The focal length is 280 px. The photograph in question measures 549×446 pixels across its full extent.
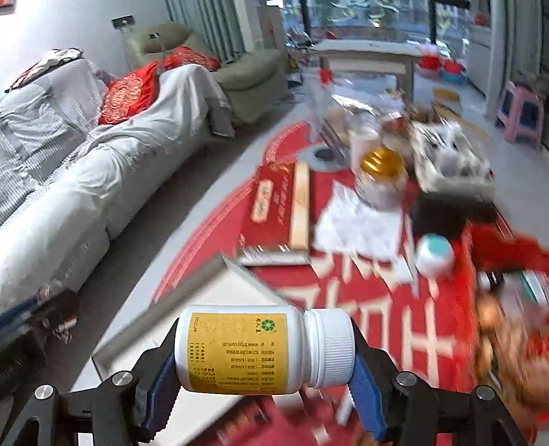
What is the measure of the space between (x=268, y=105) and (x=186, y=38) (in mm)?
1013

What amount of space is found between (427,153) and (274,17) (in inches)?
115.93

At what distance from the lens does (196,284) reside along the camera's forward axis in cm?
45.2

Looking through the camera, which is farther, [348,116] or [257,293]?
[348,116]

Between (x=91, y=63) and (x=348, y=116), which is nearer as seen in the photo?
(x=348, y=116)

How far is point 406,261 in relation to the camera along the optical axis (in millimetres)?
437

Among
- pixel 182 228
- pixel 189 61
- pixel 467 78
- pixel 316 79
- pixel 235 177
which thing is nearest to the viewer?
pixel 316 79

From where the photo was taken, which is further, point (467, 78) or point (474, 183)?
point (467, 78)

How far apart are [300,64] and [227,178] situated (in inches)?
97.98

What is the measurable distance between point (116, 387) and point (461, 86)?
12.886ft

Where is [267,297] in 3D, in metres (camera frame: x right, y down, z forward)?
(-0.011, 0.114, 0.425)

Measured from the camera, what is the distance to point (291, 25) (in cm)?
320.0

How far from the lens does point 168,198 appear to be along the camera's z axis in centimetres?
145.8

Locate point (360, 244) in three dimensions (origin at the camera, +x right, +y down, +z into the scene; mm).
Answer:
(150, 35, 478)

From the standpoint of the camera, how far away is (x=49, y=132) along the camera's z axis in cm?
109.1

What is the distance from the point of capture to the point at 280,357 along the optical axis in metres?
0.082

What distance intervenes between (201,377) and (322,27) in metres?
4.264

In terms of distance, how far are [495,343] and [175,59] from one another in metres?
2.223

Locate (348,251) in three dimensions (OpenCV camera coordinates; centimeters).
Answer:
(12.6, 4.8, 47.1)

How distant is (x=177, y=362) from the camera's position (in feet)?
0.262

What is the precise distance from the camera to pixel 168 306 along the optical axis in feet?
1.386

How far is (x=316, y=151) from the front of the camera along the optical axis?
28.51 inches

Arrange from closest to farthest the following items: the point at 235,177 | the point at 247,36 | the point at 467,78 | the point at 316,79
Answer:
1. the point at 316,79
2. the point at 235,177
3. the point at 247,36
4. the point at 467,78
